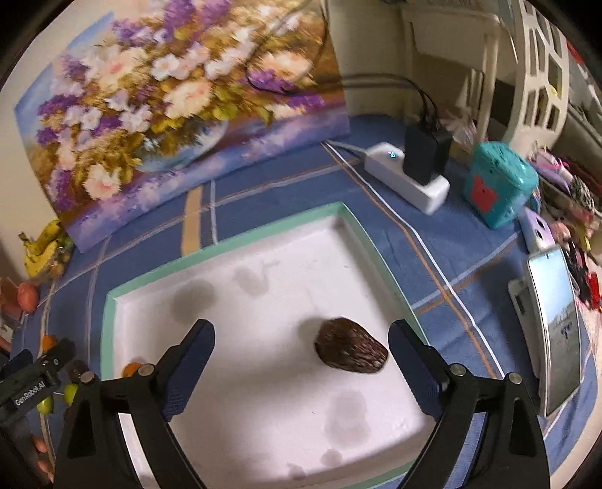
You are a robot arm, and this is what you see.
The straight-line distance between the white tray at (241, 241) and the wrinkled brown fruit at (351, 351) is 0.142 m.
The distance from the camera to the spot at (309, 222) is 0.226 m.
Between the white tray at (241, 241) and the wrinkled brown fruit at (351, 351), the one more in the foreground is the wrinkled brown fruit.
Along the camera's viewing axis, the spot at (246, 192) is 0.306 m out.
